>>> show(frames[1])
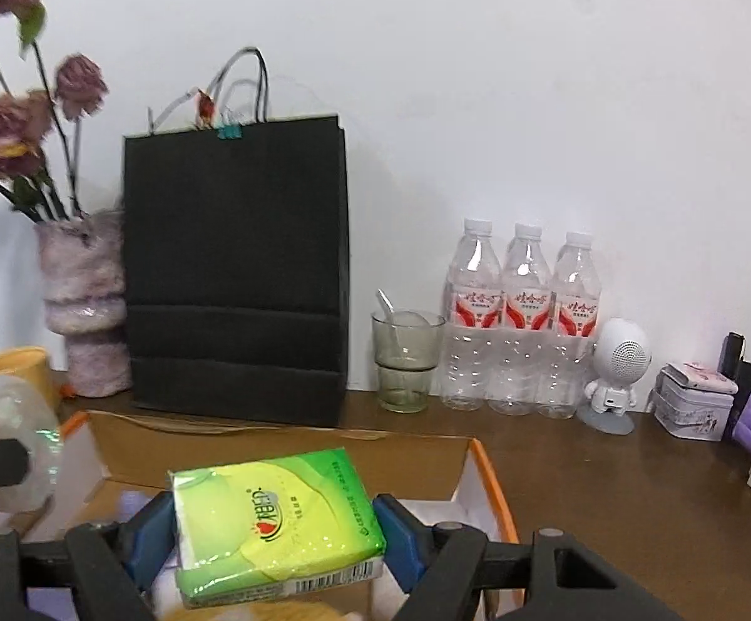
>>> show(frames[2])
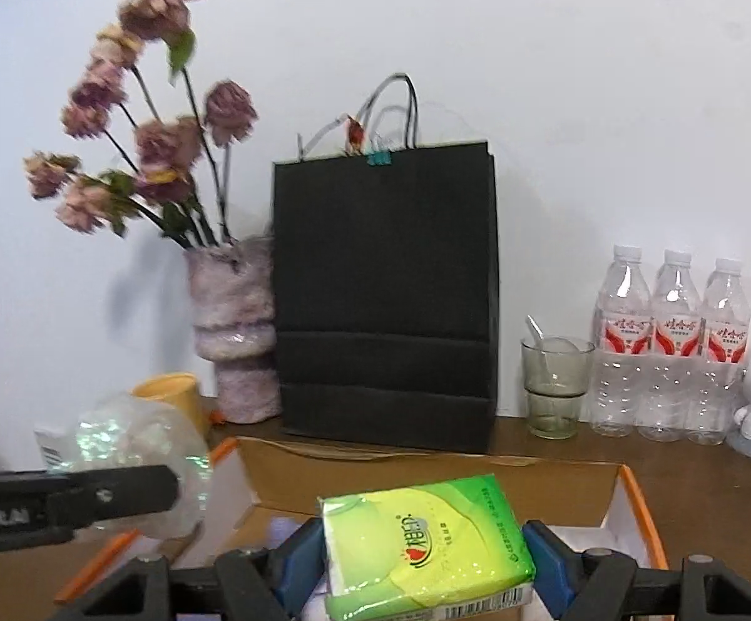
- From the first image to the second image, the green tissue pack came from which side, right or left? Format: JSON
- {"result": "left"}
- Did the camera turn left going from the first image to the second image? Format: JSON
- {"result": "yes"}
